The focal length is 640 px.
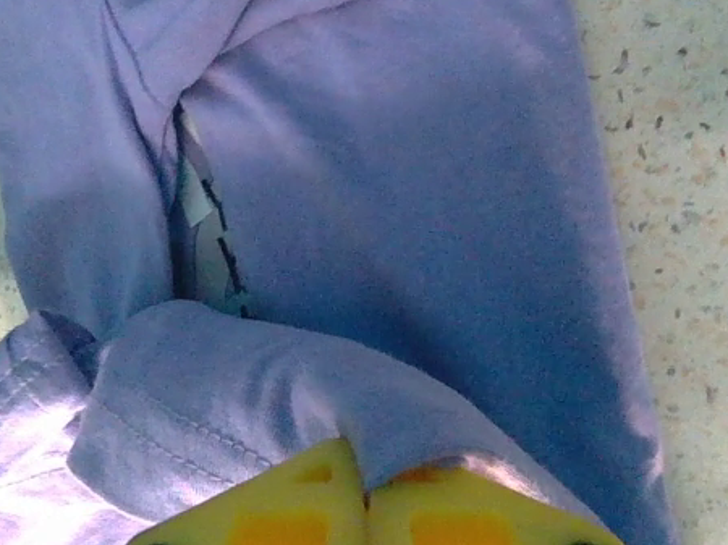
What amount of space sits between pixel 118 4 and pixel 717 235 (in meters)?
0.180

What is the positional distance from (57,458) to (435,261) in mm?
117

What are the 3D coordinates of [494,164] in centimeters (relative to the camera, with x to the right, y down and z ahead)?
(3.3, -2.8, 16.0)

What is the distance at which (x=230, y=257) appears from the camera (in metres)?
0.202

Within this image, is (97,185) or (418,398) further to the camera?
(97,185)

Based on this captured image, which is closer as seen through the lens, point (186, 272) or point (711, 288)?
point (711, 288)

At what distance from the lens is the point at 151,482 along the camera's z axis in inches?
5.64

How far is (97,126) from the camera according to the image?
0.668 ft

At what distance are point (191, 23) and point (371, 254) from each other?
82 mm

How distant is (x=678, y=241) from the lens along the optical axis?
149 mm

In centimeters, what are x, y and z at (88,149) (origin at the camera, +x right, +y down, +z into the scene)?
(-9.2, -4.1, 20.9)

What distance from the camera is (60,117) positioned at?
8.32 inches

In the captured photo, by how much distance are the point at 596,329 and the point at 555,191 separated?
0.035 meters

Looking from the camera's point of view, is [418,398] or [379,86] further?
[379,86]

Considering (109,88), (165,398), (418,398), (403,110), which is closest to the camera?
(418,398)

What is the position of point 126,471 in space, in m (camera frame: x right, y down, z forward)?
(-0.054, 0.045, 0.146)

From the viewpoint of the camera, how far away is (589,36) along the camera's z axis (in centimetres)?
14.8

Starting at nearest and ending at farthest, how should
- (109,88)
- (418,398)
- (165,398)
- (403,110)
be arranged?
(418,398) < (165,398) < (403,110) < (109,88)

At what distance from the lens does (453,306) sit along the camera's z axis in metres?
0.169

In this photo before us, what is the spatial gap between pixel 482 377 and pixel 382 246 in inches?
1.74

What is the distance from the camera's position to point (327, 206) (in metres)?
0.181

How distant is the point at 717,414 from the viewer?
0.153 m
